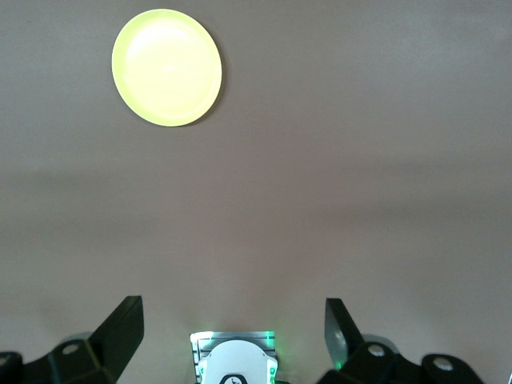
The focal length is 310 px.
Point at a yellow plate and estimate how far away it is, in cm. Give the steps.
Location: (166, 58)
Opposite edges: (112, 67), (221, 67)
Apparent size = 221 - 112 = 109 px
Actual size: about 18.4 cm
Depth = focal length * actual size / apparent size = 310 * 18.4 / 109 = 52.3 cm
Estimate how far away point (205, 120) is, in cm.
55.8
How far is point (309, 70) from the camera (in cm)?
52.7
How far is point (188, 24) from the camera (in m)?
0.496
